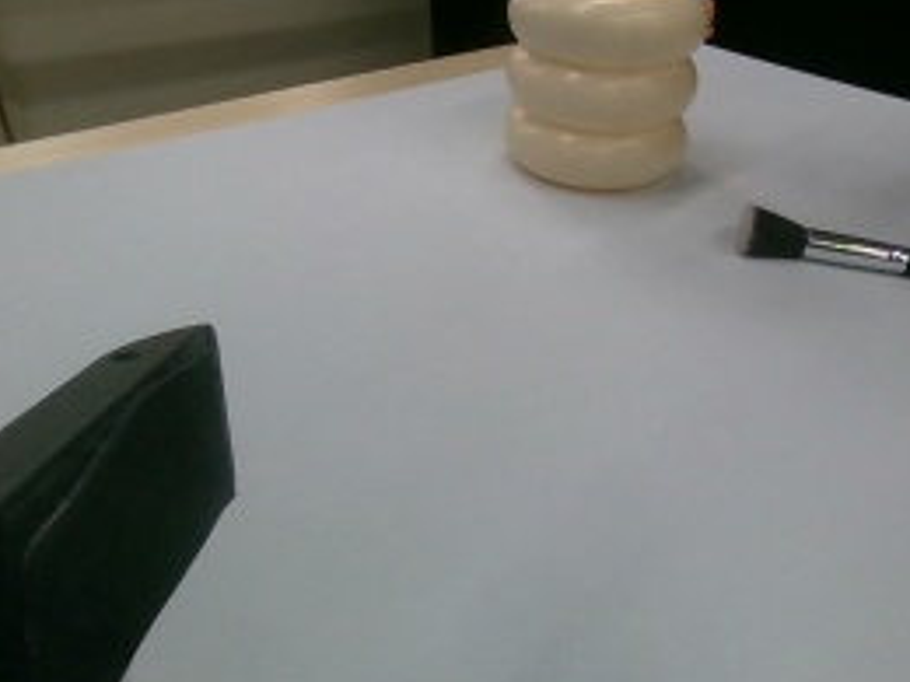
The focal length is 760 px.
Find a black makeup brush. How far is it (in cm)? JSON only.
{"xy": [775, 239], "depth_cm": 35.2}
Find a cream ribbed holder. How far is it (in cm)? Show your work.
Pixel: (610, 26)
Opposite edges: (505, 72), (694, 82)
Size in pixels = sqrt((694 - 505)^2 + (82 - 72)^2) = 189 px
Physical size ≈ 9.7 cm
Depth = focal length * physical size / size in pixels = 760 * 9.7 / 189 = 39.0 cm
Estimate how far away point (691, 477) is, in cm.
23.4
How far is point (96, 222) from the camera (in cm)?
34.8
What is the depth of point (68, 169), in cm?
39.2
